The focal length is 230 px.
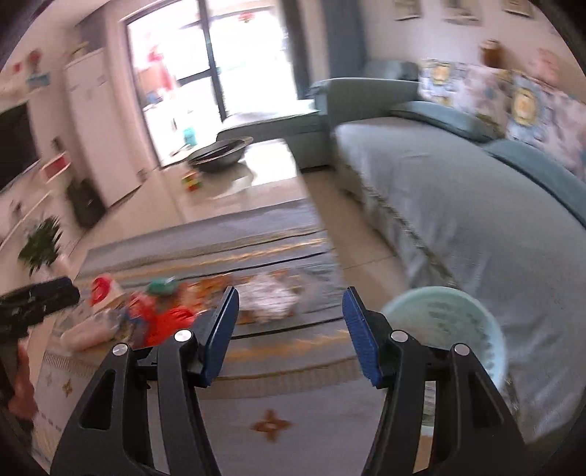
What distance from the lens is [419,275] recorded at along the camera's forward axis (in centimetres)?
63.7

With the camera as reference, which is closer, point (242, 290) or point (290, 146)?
point (242, 290)

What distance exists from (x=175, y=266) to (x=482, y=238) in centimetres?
65.5

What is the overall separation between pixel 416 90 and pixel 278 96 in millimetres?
1774

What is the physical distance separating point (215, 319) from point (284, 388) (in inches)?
7.54

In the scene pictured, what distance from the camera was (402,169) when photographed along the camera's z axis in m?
0.64

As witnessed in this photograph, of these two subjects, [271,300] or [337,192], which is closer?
[271,300]

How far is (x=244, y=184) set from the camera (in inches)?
25.67

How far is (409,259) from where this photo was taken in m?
0.70

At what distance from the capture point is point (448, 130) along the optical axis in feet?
2.38

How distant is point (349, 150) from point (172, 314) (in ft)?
3.39

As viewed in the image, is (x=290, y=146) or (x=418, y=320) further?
(x=290, y=146)

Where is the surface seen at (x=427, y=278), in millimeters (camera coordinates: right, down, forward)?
(413, 123, 601)

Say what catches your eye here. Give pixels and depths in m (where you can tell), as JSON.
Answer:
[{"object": "grey-blue sofa", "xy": [458, 190], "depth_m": 0.447}, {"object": "dark bowl", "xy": [220, 153]}, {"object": "red bag", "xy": [164, 323], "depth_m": 0.260}, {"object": "patterned rug", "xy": [278, 420], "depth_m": 0.187}, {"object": "small toy", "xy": [192, 182], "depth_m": 0.669}, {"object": "pale green basket", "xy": [445, 325], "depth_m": 0.366}]

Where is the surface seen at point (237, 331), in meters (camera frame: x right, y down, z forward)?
(-0.077, 0.129, 0.288)

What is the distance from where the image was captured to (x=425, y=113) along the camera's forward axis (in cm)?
82.6

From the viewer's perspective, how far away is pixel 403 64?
124.8cm

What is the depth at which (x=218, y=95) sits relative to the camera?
200.5cm
